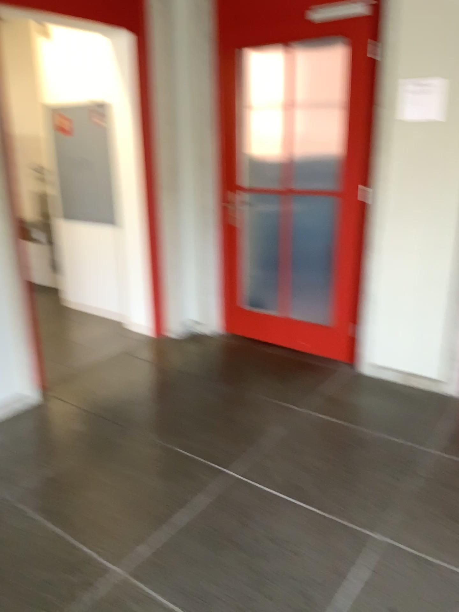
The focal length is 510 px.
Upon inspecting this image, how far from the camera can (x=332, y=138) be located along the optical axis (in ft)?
10.2

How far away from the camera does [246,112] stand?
342cm

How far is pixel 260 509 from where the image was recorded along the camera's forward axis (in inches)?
82.2

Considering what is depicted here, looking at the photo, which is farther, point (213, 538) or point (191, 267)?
point (191, 267)

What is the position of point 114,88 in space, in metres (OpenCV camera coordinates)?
(-0.81, -1.51, 3.59)

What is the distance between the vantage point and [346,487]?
7.24 ft

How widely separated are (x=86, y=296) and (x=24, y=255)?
1811 millimetres

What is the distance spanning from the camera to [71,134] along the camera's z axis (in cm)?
408

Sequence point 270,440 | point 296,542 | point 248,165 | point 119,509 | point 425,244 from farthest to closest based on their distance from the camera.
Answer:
point 248,165, point 425,244, point 270,440, point 119,509, point 296,542

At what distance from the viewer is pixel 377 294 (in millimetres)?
3090

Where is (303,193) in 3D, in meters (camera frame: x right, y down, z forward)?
(0.47, -0.71, 3.31)

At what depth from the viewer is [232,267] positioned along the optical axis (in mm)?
3779

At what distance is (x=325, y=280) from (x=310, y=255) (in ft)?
0.61

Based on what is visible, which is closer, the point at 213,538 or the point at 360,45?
the point at 213,538

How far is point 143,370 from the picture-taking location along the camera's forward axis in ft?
11.1

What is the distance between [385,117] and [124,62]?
5.84 ft

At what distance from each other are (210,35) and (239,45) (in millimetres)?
215

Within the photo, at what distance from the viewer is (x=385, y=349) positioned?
10.4ft

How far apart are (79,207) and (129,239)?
72 centimetres

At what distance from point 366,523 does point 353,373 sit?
1389mm

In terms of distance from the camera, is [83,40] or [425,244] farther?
[83,40]

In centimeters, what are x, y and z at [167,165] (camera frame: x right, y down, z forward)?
(-44, -96, 356)

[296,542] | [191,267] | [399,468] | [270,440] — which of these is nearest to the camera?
[296,542]
